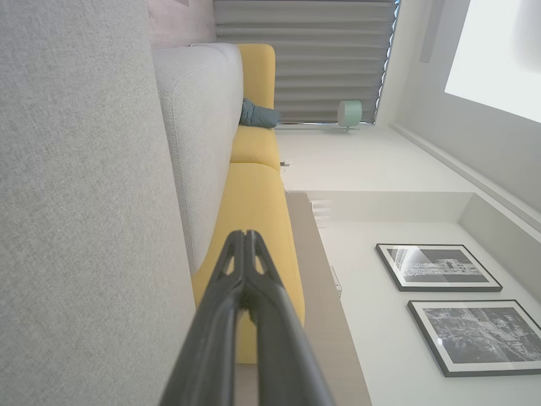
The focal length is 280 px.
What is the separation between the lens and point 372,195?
221.2cm

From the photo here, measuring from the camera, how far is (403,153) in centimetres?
299.2

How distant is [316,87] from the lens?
12.116 feet

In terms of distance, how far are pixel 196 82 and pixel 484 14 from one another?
9.418 ft

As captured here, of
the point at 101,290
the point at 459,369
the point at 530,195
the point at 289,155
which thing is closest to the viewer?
the point at 101,290

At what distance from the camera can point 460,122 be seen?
2753 millimetres

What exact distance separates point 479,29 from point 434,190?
1.48 meters

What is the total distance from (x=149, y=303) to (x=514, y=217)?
2407mm

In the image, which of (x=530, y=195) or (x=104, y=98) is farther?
(x=530, y=195)

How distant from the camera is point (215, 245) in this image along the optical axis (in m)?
0.97

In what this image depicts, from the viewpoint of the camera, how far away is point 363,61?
358.2cm

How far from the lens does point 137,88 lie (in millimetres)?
290

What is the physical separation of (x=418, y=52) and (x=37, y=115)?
13.862 ft

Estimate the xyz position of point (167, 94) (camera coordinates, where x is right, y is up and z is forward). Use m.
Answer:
(-0.210, 0.222, 0.550)

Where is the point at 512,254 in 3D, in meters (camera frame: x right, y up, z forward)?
(1.572, -0.337, 1.875)

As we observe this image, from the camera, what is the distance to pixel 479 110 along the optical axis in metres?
2.54

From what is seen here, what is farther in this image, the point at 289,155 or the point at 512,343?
the point at 289,155

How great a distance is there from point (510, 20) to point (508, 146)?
93.5cm

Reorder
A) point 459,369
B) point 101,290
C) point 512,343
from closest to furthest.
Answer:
point 101,290
point 459,369
point 512,343

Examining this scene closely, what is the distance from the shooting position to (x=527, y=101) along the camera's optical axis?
2018 mm

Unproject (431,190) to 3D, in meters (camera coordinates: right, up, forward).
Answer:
(1.229, 0.091, 2.227)

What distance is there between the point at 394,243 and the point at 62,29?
2227mm

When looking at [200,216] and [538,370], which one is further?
[538,370]
